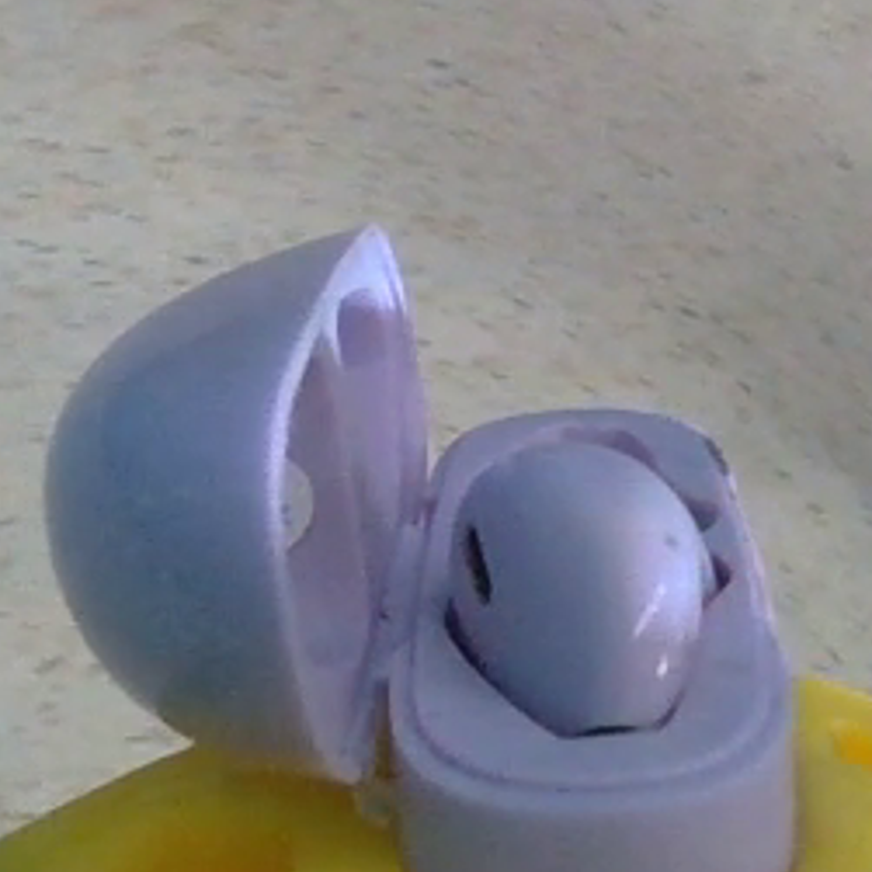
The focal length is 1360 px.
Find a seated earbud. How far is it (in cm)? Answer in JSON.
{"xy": [578, 557], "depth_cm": 6.4}
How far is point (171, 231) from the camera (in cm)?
31.1
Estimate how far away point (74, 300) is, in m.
0.287
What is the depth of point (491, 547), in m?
0.067
